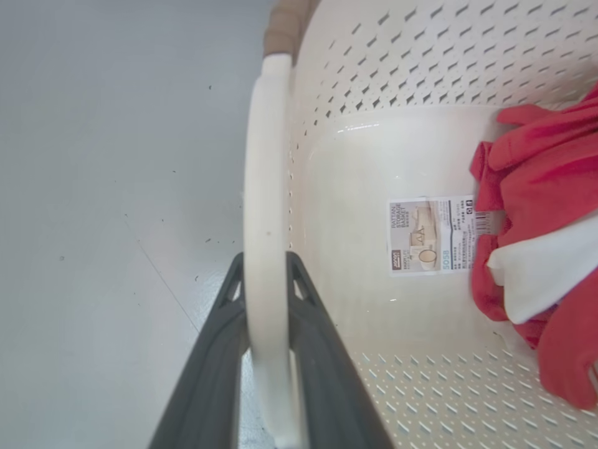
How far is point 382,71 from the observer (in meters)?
0.169

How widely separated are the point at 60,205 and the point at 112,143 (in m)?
0.066

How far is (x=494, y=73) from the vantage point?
0.604 ft

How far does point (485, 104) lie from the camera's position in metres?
0.224

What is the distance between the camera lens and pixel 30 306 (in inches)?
8.77

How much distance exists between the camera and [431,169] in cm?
23.5

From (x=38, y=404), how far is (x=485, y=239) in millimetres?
379

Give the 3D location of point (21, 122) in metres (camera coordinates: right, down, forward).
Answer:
(-0.224, -0.082, 0.214)

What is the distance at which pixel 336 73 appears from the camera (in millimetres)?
156

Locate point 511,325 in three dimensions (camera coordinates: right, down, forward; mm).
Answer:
(157, 75, 235)

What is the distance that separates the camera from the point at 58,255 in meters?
0.222

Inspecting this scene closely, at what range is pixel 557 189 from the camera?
0.178 meters

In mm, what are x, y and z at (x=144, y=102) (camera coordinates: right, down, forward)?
(-121, -95, 220)

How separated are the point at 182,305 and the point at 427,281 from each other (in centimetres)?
19.0

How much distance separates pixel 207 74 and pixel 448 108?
0.599 feet

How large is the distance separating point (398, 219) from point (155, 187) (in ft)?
0.619

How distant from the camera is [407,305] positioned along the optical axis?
0.785ft

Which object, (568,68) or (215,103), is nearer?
(568,68)

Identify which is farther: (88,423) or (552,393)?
(88,423)

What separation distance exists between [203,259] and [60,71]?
0.621 ft

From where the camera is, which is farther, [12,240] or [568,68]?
[12,240]
